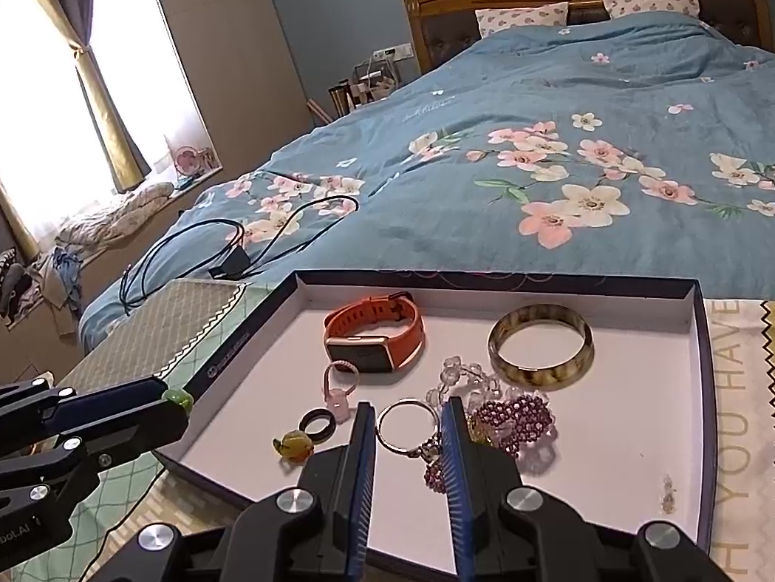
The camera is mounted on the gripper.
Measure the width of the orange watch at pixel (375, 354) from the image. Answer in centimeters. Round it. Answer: Edge to edge, the orange watch at pixel (375, 354) spans 6 cm.
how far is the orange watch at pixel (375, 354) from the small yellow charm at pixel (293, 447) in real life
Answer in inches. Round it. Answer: A straight line from the small yellow charm at pixel (293, 447) to the orange watch at pixel (375, 354) would be 3 in long.
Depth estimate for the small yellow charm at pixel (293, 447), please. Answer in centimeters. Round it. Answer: The small yellow charm at pixel (293, 447) appears at a camera distance of 23 cm.
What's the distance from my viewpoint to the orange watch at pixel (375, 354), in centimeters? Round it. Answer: The orange watch at pixel (375, 354) sits 27 cm from the camera.
